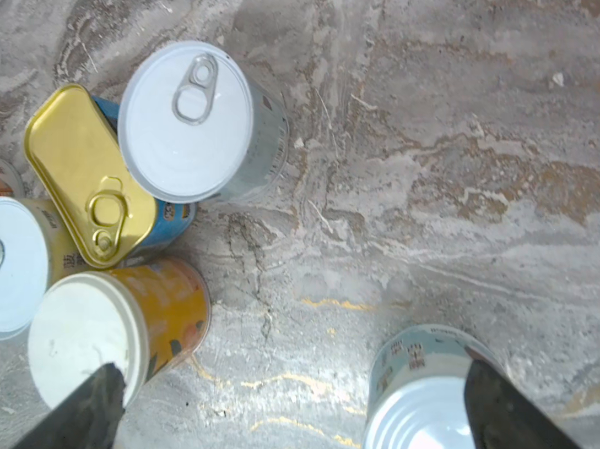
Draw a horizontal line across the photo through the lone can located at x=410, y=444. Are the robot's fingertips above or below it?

In the photo, the robot's fingertips are above the lone can located at x=410, y=444.

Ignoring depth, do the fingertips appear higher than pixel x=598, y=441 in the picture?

Yes.

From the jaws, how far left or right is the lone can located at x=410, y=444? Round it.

2 inches right, approximately.

